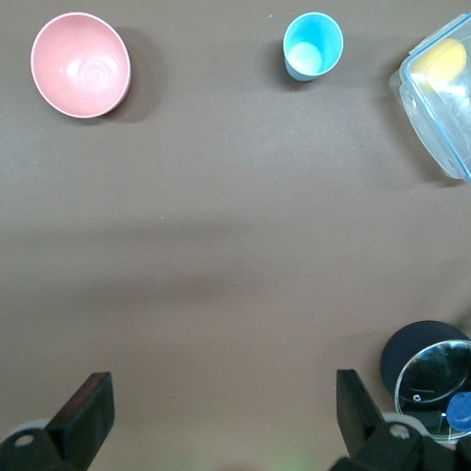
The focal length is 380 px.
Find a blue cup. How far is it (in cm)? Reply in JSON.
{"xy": [313, 38], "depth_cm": 54.6}
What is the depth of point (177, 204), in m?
0.601
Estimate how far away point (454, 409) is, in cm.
54.0
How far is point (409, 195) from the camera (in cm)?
59.9
